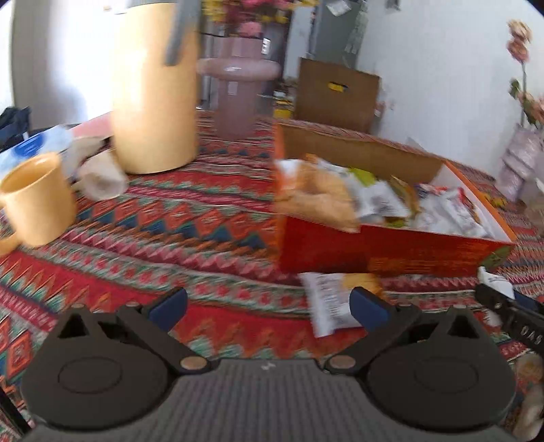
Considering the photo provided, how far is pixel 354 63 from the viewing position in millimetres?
2366

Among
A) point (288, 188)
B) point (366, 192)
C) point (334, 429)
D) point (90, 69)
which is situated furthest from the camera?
point (90, 69)

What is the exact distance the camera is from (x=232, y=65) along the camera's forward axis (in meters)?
0.366

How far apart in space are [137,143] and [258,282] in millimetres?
246

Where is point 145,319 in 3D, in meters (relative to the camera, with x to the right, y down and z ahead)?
(-0.043, 0.032, 0.076)

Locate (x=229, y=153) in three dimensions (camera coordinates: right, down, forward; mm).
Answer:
(-66, -121, 406)

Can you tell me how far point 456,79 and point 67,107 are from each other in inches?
149.29

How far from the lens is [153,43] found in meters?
0.220

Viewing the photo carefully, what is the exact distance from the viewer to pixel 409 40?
4.097ft

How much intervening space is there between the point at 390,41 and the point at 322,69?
4.127 feet

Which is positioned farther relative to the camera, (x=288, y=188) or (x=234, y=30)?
(x=234, y=30)

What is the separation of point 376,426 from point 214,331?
15.8 centimetres

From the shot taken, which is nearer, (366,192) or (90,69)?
(366,192)

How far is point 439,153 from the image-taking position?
109.7 cm

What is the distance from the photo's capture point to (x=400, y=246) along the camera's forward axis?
0.200 meters

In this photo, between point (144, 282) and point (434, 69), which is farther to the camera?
point (434, 69)

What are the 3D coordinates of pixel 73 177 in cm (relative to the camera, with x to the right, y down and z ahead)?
(-28.0, -7.1, 27.9)

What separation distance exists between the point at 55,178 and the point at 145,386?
10.41 inches

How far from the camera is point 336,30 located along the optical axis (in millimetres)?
2134

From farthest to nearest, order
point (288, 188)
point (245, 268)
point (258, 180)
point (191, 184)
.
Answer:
point (258, 180) > point (191, 184) > point (245, 268) > point (288, 188)

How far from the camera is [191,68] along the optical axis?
0.280 meters

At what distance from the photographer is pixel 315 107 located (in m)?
1.064

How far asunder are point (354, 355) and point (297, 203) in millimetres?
125
